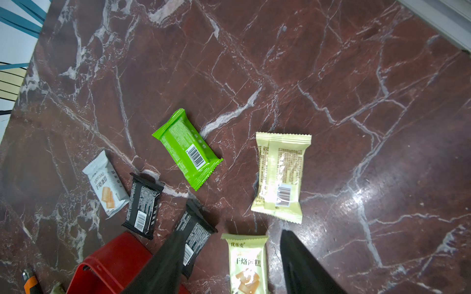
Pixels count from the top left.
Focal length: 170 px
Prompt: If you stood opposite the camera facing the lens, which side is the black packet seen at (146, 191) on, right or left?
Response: Right.

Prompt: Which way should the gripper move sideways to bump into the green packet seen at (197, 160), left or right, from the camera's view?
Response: Left.

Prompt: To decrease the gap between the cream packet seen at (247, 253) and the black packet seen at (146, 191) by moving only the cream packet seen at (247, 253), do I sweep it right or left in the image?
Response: Left.

